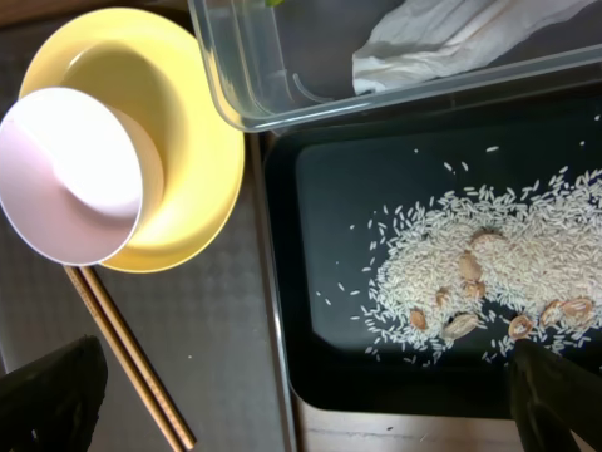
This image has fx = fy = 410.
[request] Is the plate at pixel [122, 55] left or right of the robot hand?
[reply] left
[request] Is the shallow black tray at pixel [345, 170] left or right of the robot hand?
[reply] right
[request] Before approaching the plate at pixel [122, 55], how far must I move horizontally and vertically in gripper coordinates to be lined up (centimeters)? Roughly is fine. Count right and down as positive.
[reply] -13, -6
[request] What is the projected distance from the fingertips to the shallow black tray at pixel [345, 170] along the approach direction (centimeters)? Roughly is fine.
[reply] 20
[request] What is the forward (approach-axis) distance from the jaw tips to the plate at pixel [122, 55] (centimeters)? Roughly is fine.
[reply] 25
